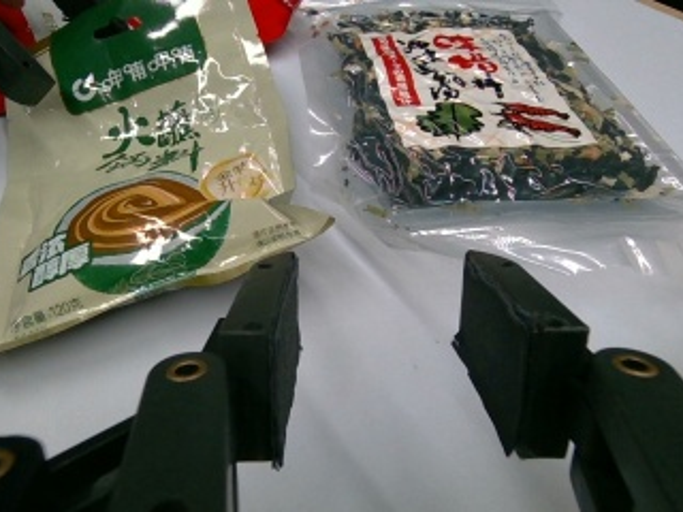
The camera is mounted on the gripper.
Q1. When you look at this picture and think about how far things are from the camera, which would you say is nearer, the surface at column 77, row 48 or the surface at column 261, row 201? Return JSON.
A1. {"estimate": "surface at column 261, row 201"}

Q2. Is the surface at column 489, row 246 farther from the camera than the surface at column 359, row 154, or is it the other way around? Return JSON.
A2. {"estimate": "surface at column 359, row 154"}

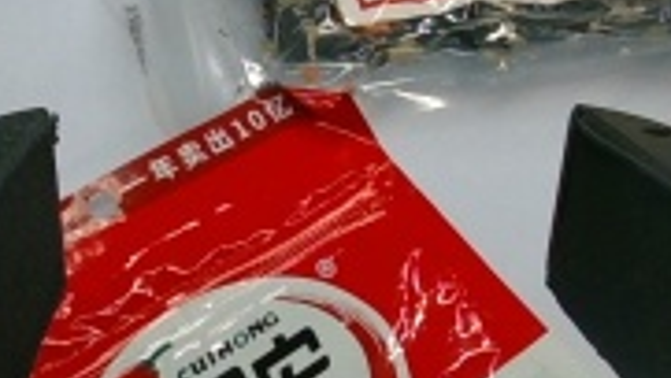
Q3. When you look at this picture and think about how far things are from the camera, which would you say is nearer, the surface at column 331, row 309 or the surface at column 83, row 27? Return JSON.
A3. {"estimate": "surface at column 331, row 309"}

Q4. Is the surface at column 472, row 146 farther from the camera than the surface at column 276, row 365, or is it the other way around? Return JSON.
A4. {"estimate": "surface at column 472, row 146"}

